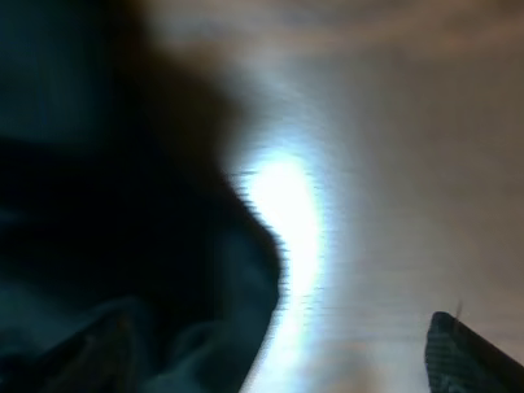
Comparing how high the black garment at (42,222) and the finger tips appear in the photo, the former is higher.
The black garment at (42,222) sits 5.3 in from the gripper's fingertips.
